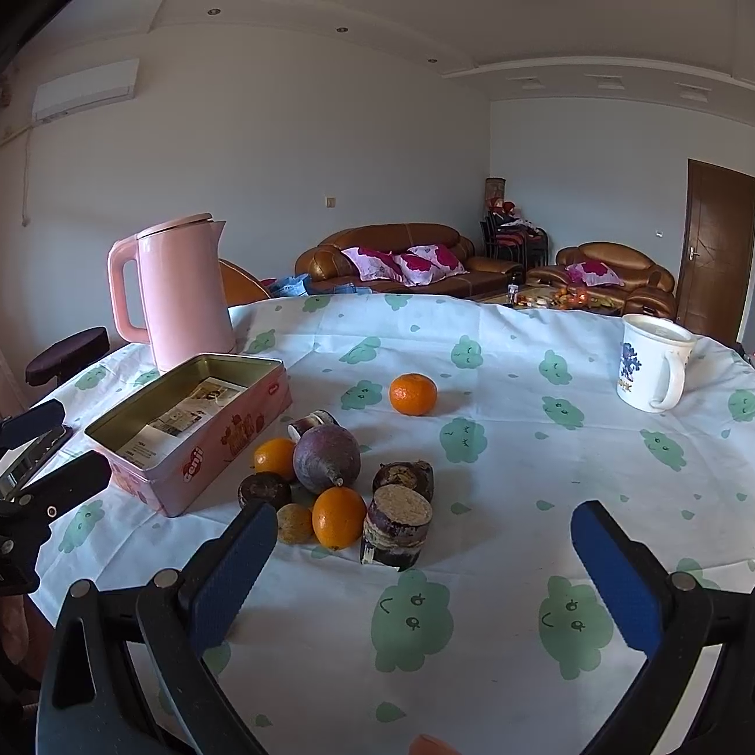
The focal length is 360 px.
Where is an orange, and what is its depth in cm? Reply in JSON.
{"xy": [413, 394], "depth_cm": 34.4}
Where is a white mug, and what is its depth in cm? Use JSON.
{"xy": [655, 347], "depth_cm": 32.6}
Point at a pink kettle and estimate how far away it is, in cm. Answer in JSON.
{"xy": [175, 255], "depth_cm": 36.5}
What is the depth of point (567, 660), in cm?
14.0
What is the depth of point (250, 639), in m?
0.148
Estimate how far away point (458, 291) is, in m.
2.813
